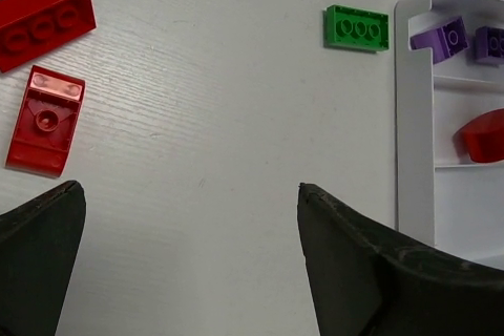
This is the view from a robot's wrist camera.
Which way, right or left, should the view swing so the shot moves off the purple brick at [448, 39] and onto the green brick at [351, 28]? Left.
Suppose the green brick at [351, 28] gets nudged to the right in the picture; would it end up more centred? No.
